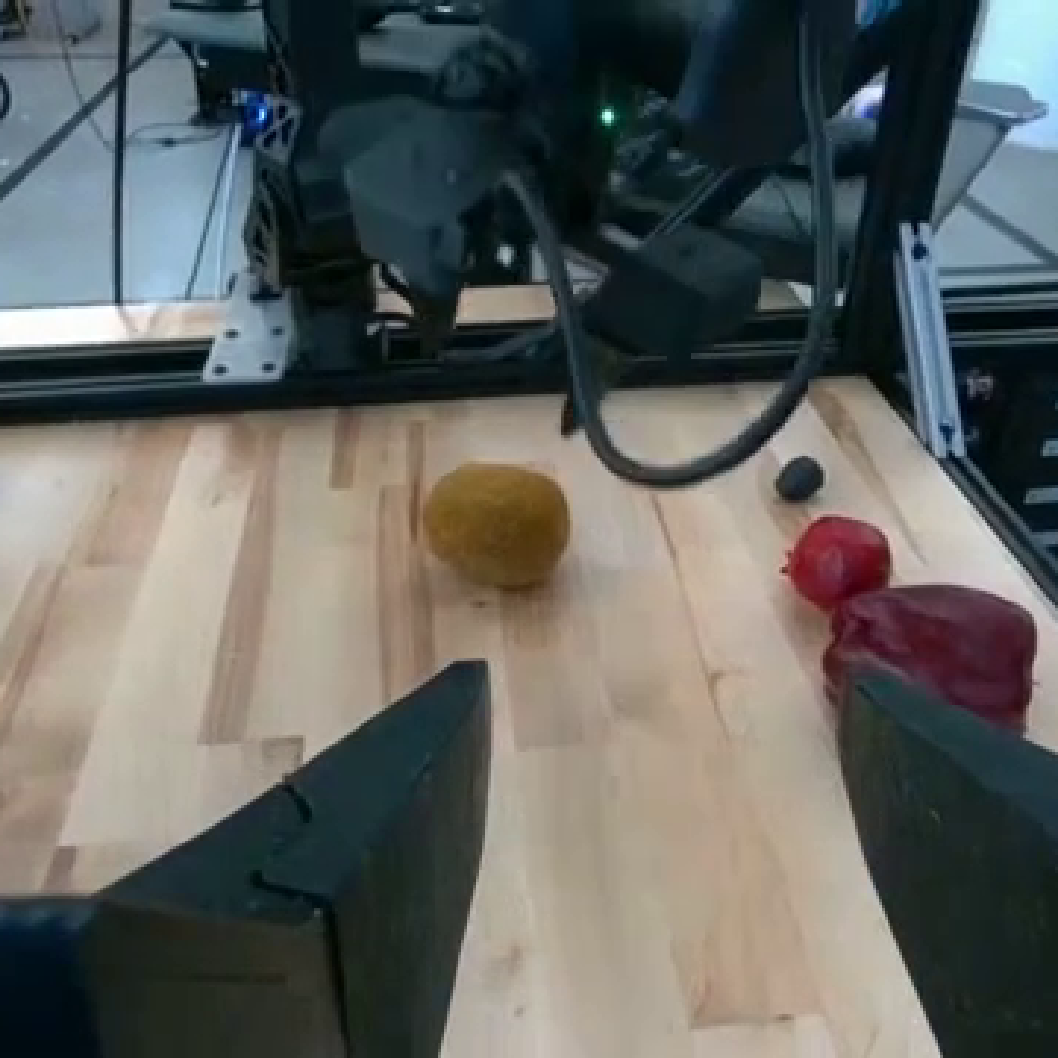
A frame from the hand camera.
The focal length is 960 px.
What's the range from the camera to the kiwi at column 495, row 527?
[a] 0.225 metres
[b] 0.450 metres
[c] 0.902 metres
[b]
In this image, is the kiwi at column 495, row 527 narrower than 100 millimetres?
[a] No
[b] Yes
[b]
